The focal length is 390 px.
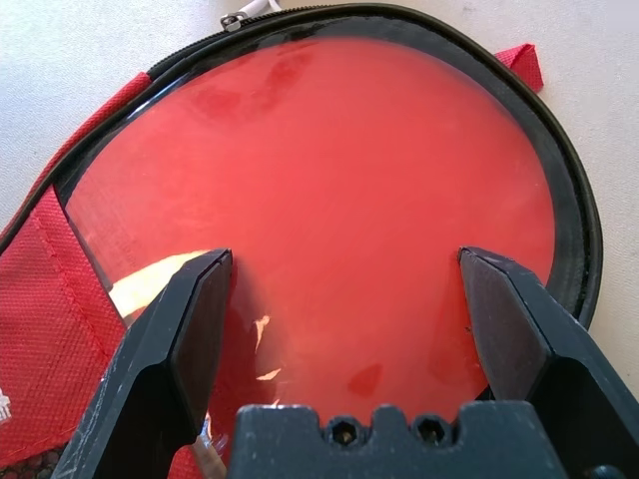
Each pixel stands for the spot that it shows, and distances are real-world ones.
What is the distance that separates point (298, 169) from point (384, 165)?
0.097 ft

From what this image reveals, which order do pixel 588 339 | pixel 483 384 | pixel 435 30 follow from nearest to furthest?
pixel 588 339, pixel 483 384, pixel 435 30

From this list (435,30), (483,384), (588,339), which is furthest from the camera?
(435,30)

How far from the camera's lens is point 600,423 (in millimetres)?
67

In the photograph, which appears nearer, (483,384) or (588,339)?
(588,339)

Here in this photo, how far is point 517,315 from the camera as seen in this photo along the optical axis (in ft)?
0.28

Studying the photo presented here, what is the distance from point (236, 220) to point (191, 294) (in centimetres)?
4.2

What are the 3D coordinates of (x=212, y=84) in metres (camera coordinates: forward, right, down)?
(0.147, -0.038, -0.058)

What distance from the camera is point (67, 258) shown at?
122 millimetres

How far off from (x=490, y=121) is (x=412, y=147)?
0.03 meters

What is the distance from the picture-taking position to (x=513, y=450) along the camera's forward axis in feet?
0.18

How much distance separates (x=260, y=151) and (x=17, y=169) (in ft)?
0.31

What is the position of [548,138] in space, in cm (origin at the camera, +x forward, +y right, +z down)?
(13.4, 8.1, -3.5)

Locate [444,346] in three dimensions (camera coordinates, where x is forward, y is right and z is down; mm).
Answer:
(114, 38, 31)

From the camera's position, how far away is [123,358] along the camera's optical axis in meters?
0.07

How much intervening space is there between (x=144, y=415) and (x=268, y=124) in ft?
0.34

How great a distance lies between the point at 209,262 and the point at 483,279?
0.07 meters

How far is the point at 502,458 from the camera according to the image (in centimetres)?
5.4

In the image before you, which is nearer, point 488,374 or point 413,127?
point 488,374

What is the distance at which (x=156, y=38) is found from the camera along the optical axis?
0.17 metres

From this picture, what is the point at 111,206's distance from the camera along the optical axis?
0.13 m

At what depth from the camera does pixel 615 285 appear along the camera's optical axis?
0.12 m
